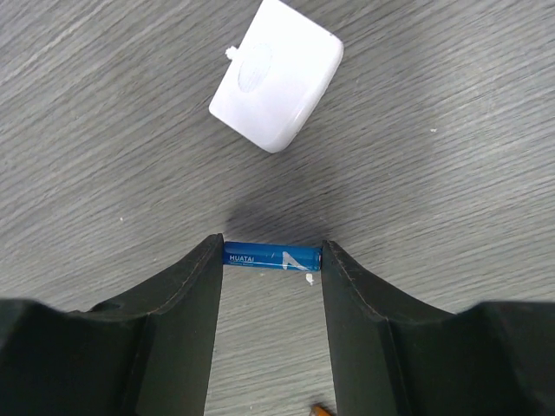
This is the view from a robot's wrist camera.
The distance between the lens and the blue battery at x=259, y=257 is 6 inches.
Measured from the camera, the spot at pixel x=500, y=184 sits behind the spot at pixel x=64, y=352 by 3 inches.
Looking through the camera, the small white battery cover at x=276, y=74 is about 5 inches away.
